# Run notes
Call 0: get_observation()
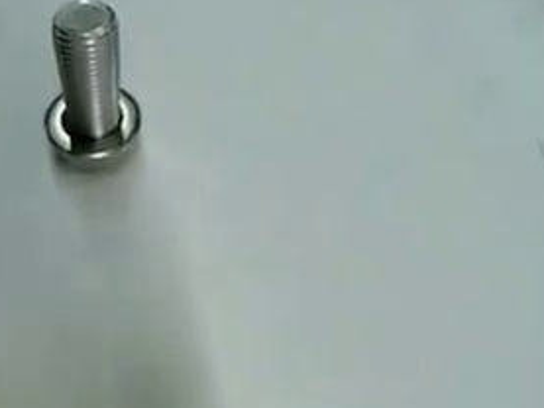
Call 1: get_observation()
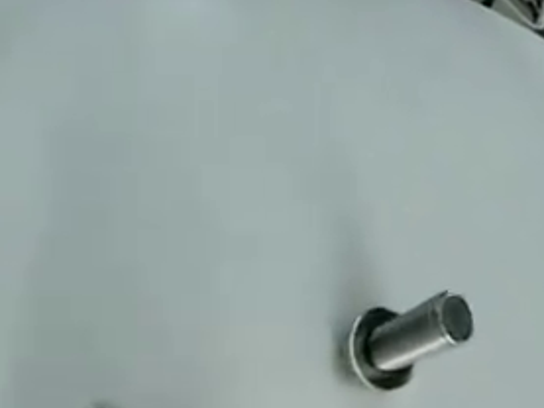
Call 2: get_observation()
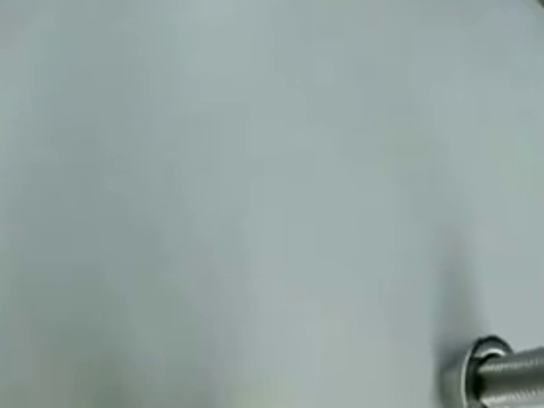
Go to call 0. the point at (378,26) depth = 10.2 inches
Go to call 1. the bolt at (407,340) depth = 5.6 inches
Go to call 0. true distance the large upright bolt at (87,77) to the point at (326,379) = 5.2 inches
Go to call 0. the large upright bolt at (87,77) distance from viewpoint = 4.5 inches
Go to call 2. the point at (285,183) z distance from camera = 6.4 inches
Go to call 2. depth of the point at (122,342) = 4.7 inches
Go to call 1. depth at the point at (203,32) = 10.7 inches
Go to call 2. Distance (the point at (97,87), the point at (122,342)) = 4.2 inches
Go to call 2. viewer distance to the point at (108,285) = 4.9 inches
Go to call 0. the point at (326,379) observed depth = 5.7 inches
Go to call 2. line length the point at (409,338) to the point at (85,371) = 4.6 inches
